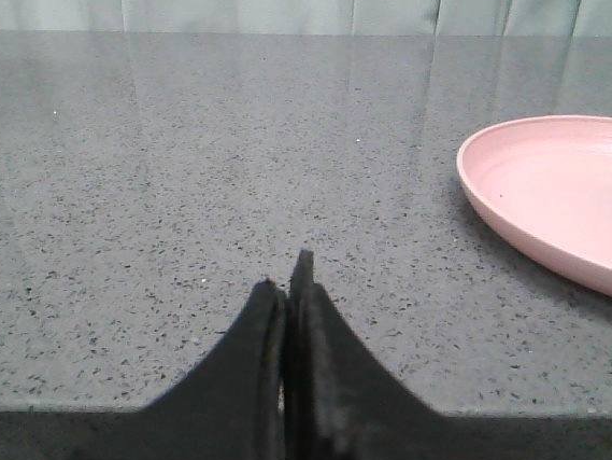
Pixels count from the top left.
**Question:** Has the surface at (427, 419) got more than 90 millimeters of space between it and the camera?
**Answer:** no

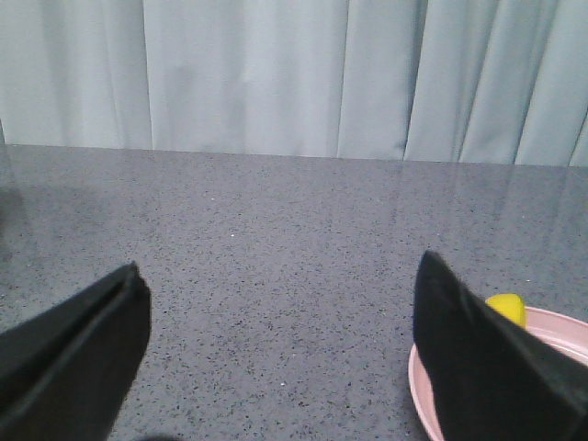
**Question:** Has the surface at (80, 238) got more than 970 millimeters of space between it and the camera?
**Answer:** no

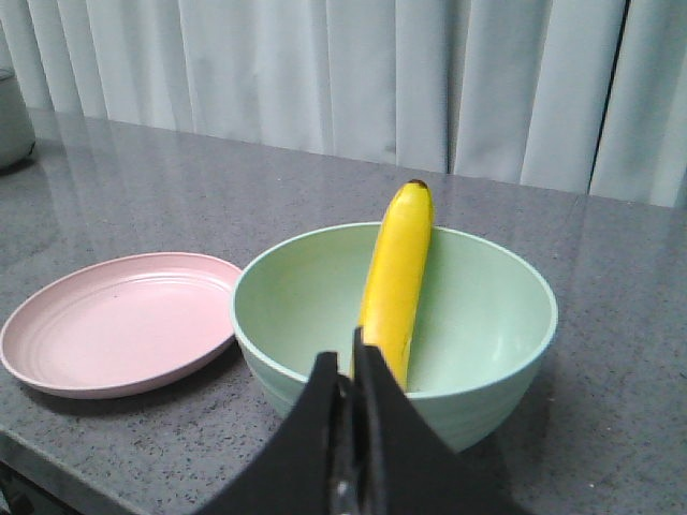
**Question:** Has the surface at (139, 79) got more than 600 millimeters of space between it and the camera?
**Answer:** yes

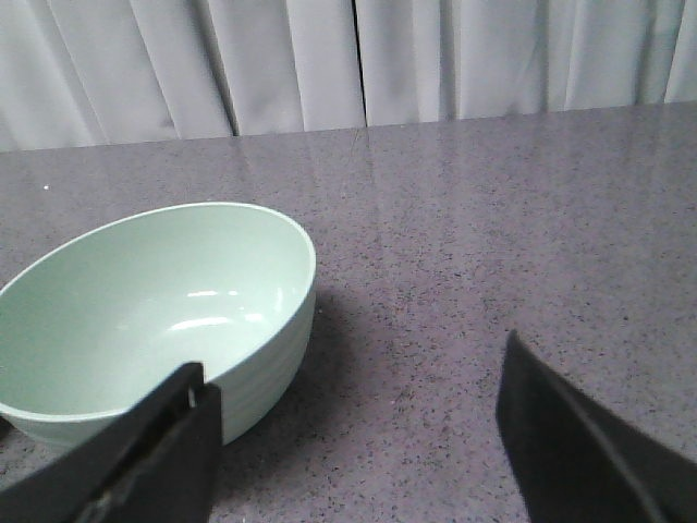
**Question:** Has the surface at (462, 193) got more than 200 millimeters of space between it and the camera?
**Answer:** yes

